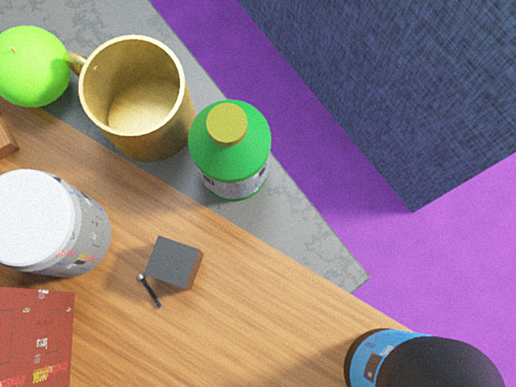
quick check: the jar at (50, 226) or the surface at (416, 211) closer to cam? the jar at (50, 226)
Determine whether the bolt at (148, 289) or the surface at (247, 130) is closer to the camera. the surface at (247, 130)
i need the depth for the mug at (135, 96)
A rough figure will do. approx. 0.60 m
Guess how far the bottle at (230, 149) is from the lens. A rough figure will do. approx. 0.46 m
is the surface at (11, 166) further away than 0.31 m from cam yes
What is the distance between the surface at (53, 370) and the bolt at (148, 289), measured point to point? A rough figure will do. approx. 0.11 m
